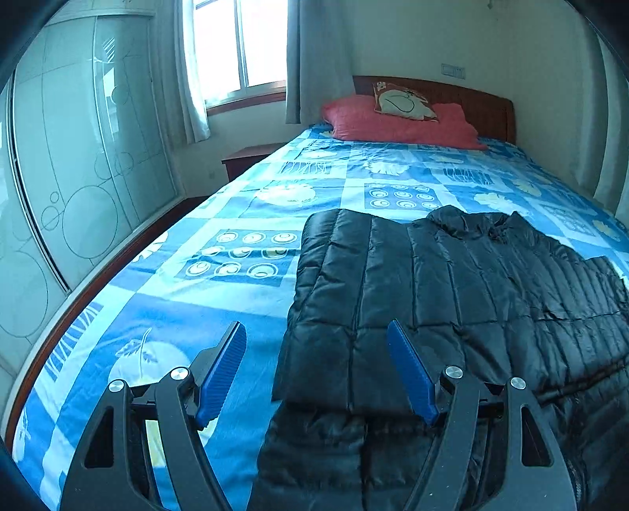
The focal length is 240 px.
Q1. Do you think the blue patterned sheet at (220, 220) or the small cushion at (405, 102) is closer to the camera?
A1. Comparing how far the blue patterned sheet at (220, 220) and the small cushion at (405, 102) are from the camera, the nearer is the blue patterned sheet.

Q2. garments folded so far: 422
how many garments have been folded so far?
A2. 422 garments have been folded so far.

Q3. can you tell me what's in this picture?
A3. a gripper with blue pads is over a bed with a blue and white patterned sheet, where a black quilted jacket is laid out, with pillows at the headboard and a window behind.

